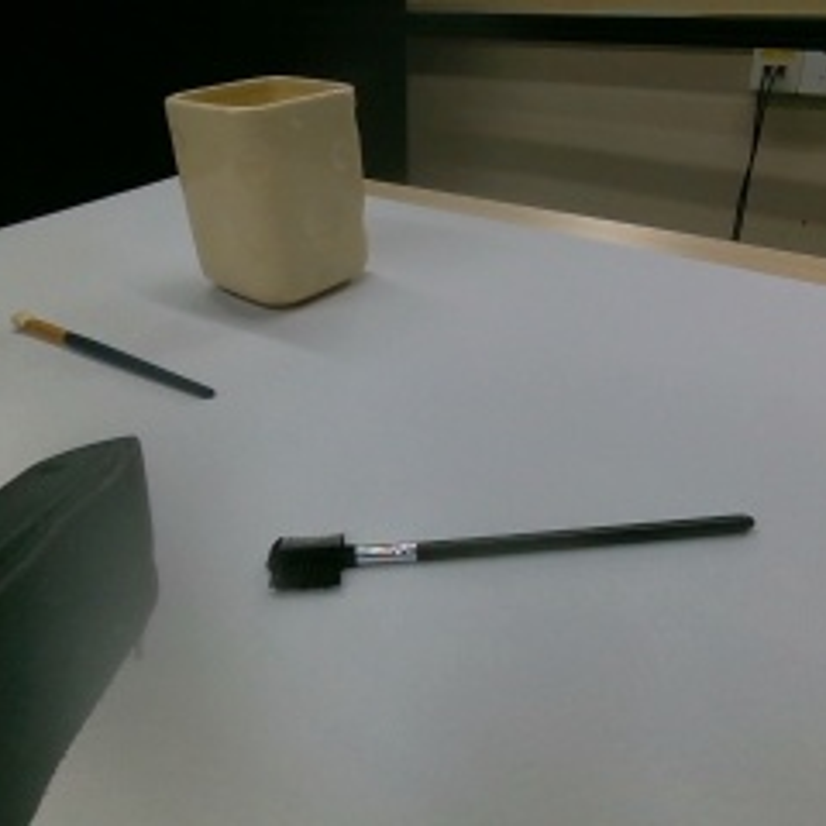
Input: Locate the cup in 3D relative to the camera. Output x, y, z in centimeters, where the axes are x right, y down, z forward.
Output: (-9.0, -11.6, 38.4)
